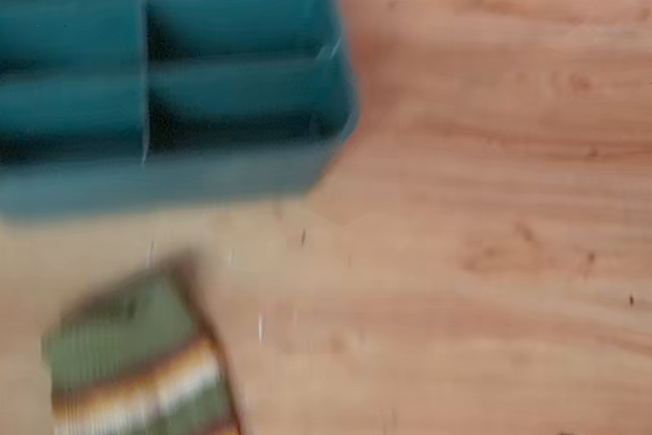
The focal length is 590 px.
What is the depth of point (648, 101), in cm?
42.2
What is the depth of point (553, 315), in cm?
35.4
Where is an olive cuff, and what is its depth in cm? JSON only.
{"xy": [127, 329], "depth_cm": 31.5}
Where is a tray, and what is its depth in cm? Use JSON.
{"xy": [155, 179], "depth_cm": 32.3}
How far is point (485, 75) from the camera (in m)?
0.428
